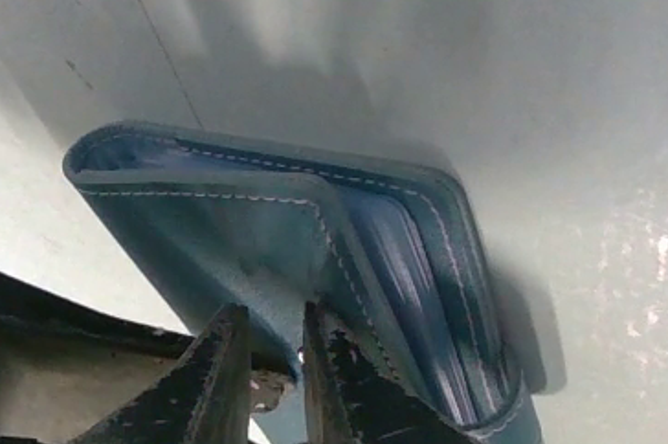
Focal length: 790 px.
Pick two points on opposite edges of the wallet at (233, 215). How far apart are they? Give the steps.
Real size ≈ 8.9 cm
Edges: (70, 149), (498, 324)
Size in the image = sqrt((498 - 70)^2 + (324 - 149)^2) = 462 px
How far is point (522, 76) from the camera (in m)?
0.095
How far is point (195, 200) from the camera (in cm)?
14.3
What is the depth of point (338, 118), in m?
0.121
